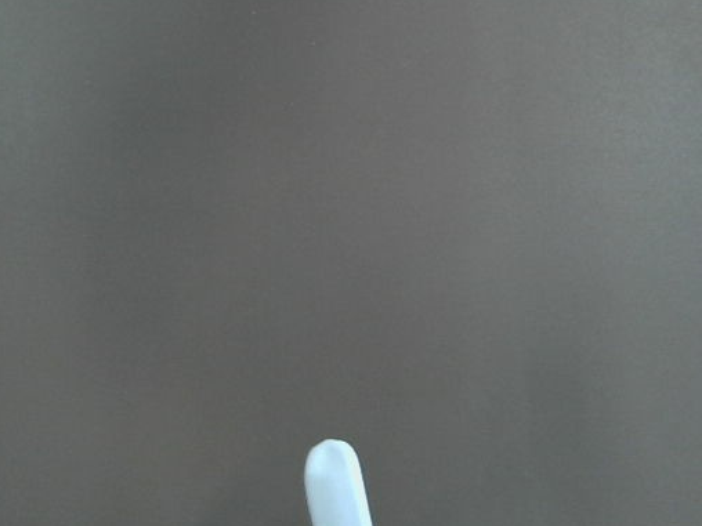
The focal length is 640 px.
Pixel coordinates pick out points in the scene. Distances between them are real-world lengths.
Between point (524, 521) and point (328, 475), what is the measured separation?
75 millimetres

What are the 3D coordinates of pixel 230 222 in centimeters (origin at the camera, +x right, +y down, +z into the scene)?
(-5.5, -1.8, 29.1)

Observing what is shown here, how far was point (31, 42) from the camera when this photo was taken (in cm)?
33.7

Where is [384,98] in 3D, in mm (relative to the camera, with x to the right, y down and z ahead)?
(16, -76, 295)

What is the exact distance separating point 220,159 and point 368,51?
87mm

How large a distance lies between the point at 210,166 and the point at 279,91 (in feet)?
0.160

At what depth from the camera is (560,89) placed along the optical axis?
283 millimetres

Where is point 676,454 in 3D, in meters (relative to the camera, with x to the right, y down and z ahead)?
(0.120, 0.071, 0.239)

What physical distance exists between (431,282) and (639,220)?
0.088 meters

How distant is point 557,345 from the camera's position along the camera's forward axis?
0.837ft

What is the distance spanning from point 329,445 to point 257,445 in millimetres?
32

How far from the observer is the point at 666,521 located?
0.766ft

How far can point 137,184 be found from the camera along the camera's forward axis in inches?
11.94

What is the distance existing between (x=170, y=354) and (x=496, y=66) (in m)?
0.194

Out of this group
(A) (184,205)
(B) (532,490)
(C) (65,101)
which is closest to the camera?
(B) (532,490)

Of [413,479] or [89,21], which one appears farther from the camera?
[89,21]

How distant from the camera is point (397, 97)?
294mm

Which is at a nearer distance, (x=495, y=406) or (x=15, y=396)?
(x=495, y=406)

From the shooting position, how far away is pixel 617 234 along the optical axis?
26.3 cm

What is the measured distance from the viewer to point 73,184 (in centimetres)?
30.9

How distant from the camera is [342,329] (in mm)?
270

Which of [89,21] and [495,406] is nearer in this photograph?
[495,406]

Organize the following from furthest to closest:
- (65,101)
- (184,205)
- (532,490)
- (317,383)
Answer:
(65,101)
(184,205)
(317,383)
(532,490)
